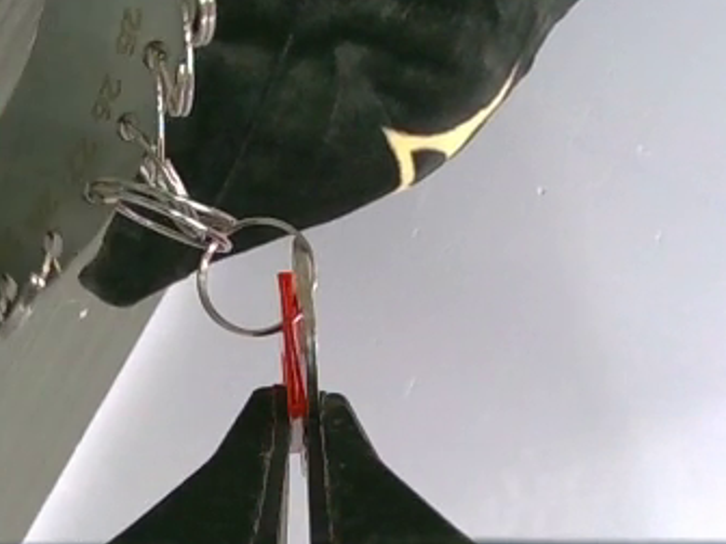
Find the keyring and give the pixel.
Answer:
[303,296]

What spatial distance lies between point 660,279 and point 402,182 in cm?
29.1

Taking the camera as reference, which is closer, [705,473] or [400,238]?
[705,473]

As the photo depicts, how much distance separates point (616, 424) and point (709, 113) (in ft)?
0.85

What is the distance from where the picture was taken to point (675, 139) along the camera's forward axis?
0.69 meters

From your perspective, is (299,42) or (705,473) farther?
(705,473)

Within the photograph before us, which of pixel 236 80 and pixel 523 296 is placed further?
pixel 523 296

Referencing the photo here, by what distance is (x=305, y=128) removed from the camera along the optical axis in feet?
1.40

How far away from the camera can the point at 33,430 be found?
613mm

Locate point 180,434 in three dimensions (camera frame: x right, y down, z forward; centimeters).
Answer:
(-15.5, 13.9, 70.8)

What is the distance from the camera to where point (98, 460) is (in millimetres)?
713

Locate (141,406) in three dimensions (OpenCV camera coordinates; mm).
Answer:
(-191, 117, 719)

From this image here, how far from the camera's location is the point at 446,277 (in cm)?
70.0

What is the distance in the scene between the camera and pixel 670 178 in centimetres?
68.9

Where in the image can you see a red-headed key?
[292, 344]

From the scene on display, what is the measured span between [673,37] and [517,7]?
0.31 meters

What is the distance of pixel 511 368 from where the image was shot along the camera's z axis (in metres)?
0.68

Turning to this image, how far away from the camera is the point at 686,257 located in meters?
0.67

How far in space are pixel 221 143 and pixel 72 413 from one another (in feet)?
1.12
